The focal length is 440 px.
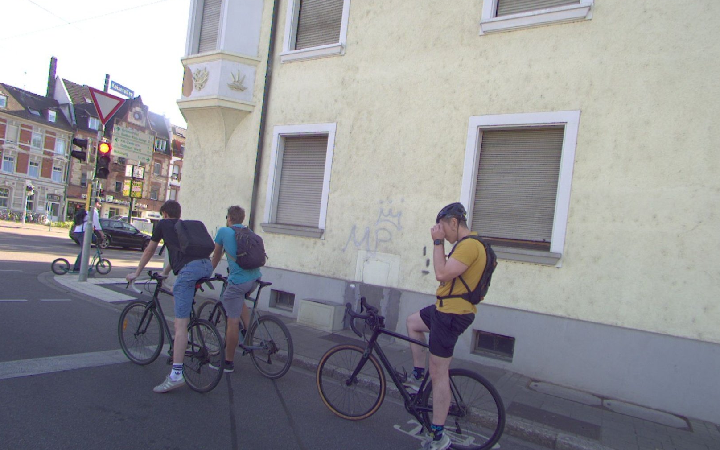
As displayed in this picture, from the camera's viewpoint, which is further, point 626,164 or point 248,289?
point 626,164

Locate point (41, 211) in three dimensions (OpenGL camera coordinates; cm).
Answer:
(-3796, 153, -5166)

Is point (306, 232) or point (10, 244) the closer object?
point (306, 232)

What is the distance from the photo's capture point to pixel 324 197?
8161 millimetres

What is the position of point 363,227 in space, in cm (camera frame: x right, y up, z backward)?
(6, -5, -775)

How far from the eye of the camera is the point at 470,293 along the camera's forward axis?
3.47 meters

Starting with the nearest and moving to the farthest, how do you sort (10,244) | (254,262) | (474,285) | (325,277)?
(474,285) < (254,262) < (325,277) < (10,244)

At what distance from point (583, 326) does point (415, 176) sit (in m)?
3.26

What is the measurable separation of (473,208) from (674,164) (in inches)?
101

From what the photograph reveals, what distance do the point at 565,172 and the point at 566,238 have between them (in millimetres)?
884

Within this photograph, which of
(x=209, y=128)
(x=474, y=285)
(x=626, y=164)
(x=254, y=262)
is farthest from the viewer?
(x=209, y=128)

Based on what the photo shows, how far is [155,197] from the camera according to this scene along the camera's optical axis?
65.2 meters

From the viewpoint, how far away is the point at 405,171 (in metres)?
7.45

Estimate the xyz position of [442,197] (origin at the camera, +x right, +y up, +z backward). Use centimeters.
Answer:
(131, 41, -706)

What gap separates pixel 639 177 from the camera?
19.0ft

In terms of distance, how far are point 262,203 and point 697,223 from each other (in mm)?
7054

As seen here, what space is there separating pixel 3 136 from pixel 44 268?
49.0m

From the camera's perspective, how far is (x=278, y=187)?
895cm

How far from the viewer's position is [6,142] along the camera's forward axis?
48686mm

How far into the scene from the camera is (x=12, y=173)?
49199mm

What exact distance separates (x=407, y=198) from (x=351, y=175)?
1191 mm

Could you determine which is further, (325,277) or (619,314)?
(325,277)

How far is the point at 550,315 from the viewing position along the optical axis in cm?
610
